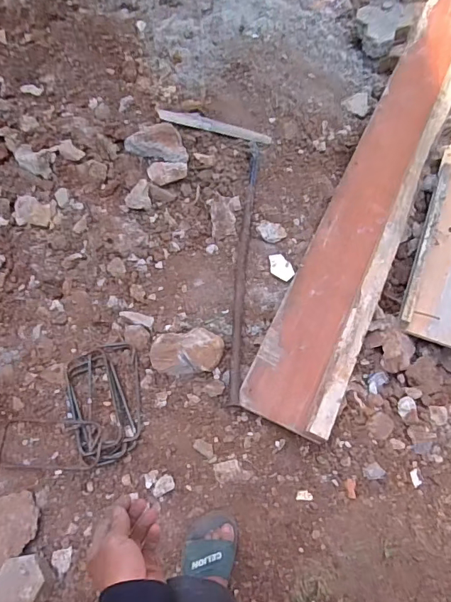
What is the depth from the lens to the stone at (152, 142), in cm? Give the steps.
Opposite edges: (124, 147), (188, 153)
True size across the view ≈ 19.1 cm
Apparent size = √((188 − 124)² + (153 − 147)²) = 64 px
Focal length ≈ 450 px
Depth = focal length × true size / apparent size = 450 × 19.1 / 64 = 134.3 cm
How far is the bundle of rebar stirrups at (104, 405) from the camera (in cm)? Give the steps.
Opposite edges: (99, 347), (107, 465)
True size across the view ≈ 27.8 cm
Apparent size = √((107 − 99)² + (465 − 347)²) = 118 px
Depth = focal length × true size / apparent size = 450 × 27.8 / 118 = 106.0 cm
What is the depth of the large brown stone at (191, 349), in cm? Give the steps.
Opposite edges: (148, 357), (224, 346)
True size across the view ≈ 18.5 cm
Apparent size = √((224 − 148)² + (357 − 346)²) = 77 px
Depth = focal length × true size / apparent size = 450 × 18.5 / 77 = 108.1 cm
